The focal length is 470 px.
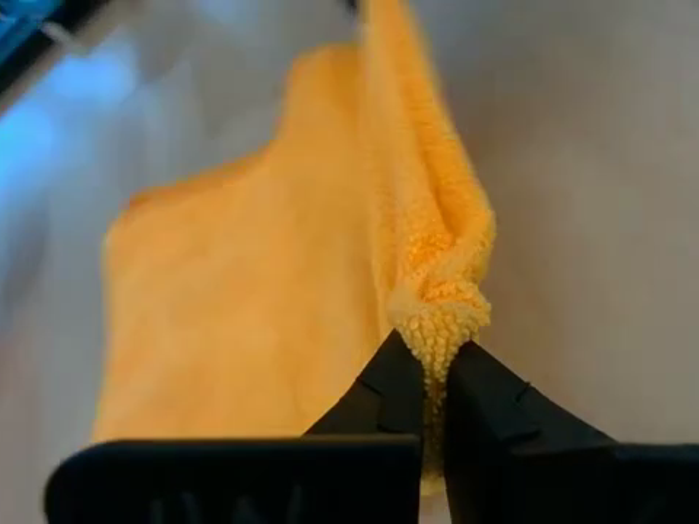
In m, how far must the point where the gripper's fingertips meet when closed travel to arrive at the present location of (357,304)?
0.052

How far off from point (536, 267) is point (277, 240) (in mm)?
102

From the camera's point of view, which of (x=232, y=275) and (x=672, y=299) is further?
(x=232, y=275)

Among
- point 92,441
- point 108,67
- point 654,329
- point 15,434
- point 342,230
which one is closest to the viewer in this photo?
point 654,329

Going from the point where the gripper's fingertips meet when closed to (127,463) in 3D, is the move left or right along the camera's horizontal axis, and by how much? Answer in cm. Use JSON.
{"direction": "left", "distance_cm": 3.6}

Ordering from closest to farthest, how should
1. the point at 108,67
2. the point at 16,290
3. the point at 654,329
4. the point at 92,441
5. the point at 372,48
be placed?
the point at 654,329 < the point at 372,48 < the point at 92,441 < the point at 16,290 < the point at 108,67

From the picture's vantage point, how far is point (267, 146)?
8.86 inches

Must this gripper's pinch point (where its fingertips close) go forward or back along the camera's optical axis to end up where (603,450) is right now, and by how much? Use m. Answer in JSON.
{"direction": "back", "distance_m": 0.073}

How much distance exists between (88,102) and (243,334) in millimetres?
297

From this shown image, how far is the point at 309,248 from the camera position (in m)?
0.182

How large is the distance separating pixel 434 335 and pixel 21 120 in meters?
0.490

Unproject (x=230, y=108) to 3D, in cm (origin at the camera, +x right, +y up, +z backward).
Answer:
(-6.5, 8.5, -26.7)

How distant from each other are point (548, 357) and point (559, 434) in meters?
0.076

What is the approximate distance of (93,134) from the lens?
350 millimetres

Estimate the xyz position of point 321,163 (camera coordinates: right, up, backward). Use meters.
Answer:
(-0.011, 0.040, -0.196)

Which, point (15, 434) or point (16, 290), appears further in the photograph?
point (16, 290)

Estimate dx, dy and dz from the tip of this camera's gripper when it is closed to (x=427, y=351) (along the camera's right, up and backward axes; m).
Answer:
(-0.005, 0.004, 0.022)

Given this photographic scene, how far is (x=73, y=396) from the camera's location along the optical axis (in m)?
0.240

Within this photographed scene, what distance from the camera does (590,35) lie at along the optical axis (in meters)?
0.160

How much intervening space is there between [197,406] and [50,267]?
0.610ft

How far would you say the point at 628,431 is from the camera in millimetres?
110

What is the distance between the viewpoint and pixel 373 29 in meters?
0.150

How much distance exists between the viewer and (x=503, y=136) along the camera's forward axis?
0.537 ft

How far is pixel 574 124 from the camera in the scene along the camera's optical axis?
0.150 metres

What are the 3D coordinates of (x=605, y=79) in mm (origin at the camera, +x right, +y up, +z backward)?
(85, 61, -150)

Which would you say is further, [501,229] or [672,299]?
[501,229]

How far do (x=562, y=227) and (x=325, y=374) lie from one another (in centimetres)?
8.8
